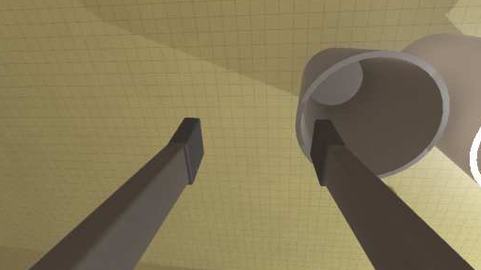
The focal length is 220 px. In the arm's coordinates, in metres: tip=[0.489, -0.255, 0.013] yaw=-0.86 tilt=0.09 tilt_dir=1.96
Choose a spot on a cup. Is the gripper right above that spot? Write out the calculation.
Cup: at (374, 105)
Where the gripper would land: (266, 84)
Offset right in the picture ≈ 0.087 m
Offset up in the picture ≈ -0.003 m
Picture right, in the arm's axes = (cos(yaw), sin(yaw)) = (cos(-0.86), sin(-0.86)) = (0.652, -0.758)
Picture up, in the arm's axes = (-sin(yaw), cos(yaw)) = (0.758, 0.652)
Move = offset right × picture right + offset up × picture up = 0.087 × (0.652, -0.758) + (-0.003) × (0.758, 0.652) = (0.054, -0.068) m
Goal = tip + move = (0.489, -0.255) + (0.054, -0.068) = (0.543, -0.323) m
Distance to move = √(0.054² + (-0.068)²) = 0.087 m
Lined up (within 0.02 m)? 0.087 ≥ 0.02, so no
